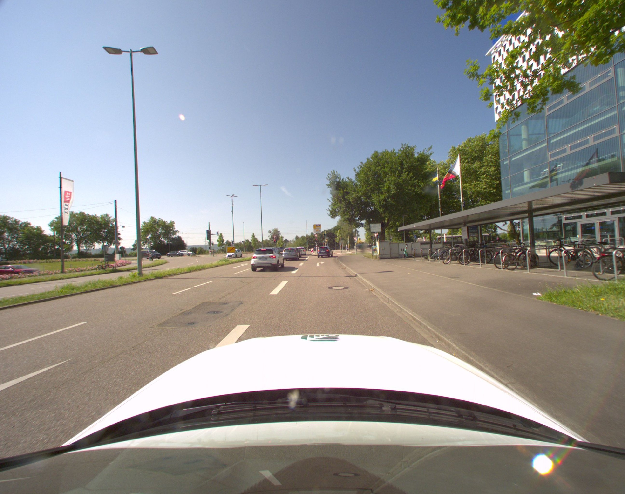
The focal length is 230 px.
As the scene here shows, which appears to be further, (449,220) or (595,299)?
(449,220)

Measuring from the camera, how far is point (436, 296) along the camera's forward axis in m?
6.15

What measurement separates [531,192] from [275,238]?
47128mm

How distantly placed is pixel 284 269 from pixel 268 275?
3259mm

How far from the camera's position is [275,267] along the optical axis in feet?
49.0

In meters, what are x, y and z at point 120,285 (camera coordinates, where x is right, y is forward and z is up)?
(-8.49, 10.11, -1.72)

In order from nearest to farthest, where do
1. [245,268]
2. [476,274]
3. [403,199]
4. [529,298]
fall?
[529,298] → [476,274] → [245,268] → [403,199]

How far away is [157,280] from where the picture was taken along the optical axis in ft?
39.3

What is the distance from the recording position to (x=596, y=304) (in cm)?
426

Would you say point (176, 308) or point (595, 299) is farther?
point (176, 308)

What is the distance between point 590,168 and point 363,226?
81.1 feet

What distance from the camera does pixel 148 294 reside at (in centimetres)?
820

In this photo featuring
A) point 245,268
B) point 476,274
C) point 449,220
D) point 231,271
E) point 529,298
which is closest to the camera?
point 529,298

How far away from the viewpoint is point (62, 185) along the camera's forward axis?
25240mm

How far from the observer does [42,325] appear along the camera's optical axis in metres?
4.95

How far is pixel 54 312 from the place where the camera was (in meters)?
6.13

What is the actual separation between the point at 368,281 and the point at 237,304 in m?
5.11

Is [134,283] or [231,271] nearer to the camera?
[134,283]

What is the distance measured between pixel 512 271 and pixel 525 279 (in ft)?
6.92

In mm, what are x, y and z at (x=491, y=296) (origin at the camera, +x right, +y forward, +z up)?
(4305, 5756, -1230)

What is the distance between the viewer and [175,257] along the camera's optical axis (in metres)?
58.5

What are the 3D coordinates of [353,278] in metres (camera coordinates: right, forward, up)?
(1.72, 10.88, -1.53)

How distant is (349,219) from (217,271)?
14102 mm
